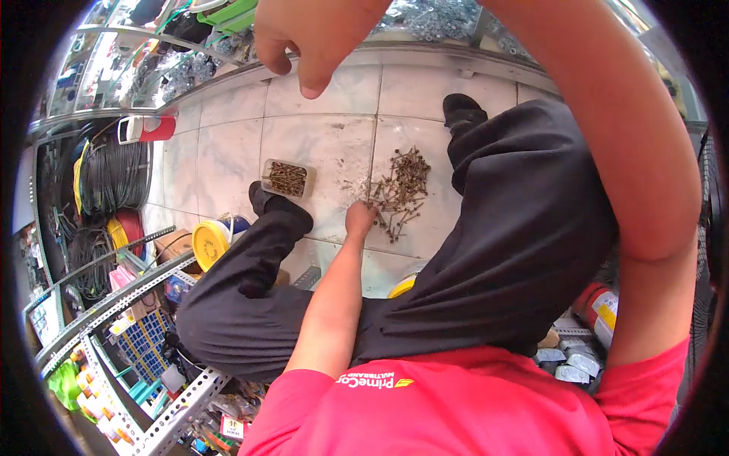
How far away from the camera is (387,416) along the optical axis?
0.159m

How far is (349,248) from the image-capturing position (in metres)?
0.503

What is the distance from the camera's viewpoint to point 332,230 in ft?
2.411

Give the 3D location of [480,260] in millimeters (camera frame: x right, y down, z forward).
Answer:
(105, 28, 206)

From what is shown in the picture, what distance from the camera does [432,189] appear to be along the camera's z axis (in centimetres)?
62.9

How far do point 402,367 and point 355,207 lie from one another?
44.1cm

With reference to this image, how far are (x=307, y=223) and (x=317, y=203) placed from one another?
2.71 inches

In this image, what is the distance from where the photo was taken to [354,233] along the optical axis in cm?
53.6

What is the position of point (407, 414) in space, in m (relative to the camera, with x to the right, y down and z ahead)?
(0.031, 0.158, 0.155)

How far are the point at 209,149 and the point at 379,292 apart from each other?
888mm

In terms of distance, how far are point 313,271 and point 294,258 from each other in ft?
0.358

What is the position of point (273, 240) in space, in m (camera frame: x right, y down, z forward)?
(-0.231, 0.022, 0.514)

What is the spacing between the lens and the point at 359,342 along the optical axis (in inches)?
13.52

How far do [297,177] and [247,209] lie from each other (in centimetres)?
28.6

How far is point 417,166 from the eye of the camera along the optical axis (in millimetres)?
616

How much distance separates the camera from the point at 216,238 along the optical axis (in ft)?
2.119

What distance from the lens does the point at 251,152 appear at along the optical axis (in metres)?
0.712
